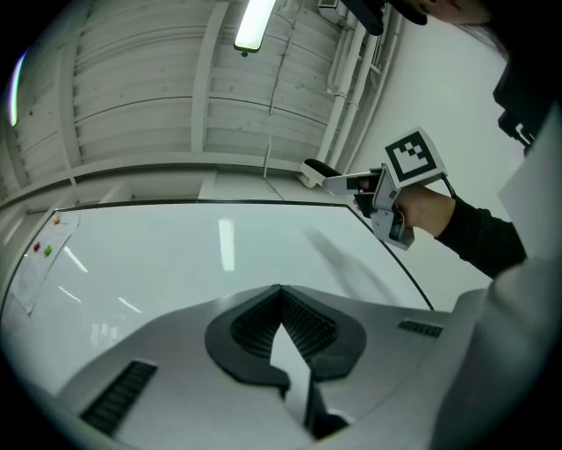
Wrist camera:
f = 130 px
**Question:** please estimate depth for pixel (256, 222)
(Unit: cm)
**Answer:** 32.9 centimeters

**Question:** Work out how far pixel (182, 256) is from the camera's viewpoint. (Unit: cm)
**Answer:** 20.8 centimeters

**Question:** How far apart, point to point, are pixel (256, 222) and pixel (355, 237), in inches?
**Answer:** 12.0 inches

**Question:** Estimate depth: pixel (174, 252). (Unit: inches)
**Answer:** 8.2 inches

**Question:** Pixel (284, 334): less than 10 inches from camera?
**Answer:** Yes

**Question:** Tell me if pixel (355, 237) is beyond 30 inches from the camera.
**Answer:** No

